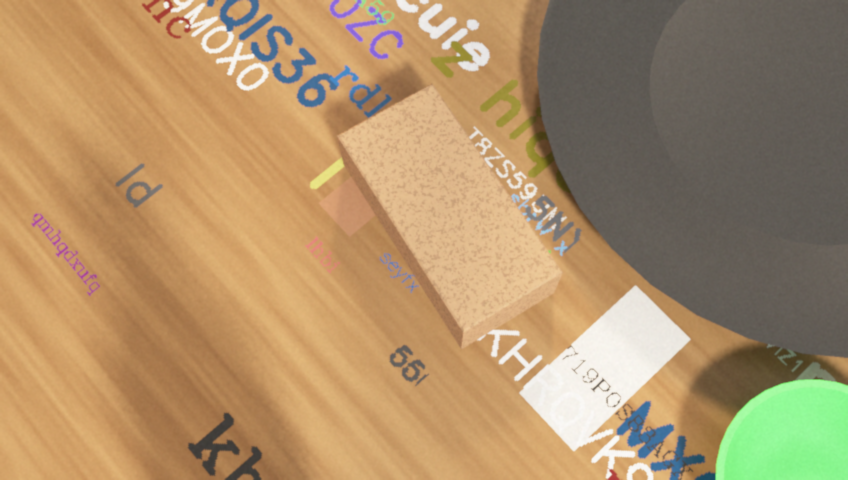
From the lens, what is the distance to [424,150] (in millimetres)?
408

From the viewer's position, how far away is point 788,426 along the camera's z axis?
394 millimetres

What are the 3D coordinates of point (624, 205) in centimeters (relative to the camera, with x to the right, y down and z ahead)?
(8.8, -1.5, 41.8)

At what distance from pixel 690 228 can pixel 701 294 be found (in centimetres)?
3.4

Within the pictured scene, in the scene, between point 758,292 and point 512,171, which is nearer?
point 758,292

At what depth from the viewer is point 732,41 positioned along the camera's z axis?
1.499 feet

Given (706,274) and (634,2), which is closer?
(706,274)

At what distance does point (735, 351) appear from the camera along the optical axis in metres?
0.412

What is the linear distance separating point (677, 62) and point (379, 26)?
14.4 cm

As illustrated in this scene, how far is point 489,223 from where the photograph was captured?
15.64 inches

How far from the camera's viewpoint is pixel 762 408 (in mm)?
383

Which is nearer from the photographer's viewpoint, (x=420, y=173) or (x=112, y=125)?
(x=420, y=173)

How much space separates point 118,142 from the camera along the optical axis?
44.7 cm

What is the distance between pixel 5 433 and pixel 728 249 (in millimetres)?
320

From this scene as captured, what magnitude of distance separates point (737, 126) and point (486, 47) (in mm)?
124

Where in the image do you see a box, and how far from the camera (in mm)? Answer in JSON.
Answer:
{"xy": [448, 215], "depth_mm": 398}

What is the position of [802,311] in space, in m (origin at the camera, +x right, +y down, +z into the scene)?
(0.160, 0.030, 0.402)

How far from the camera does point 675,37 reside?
1.502 ft
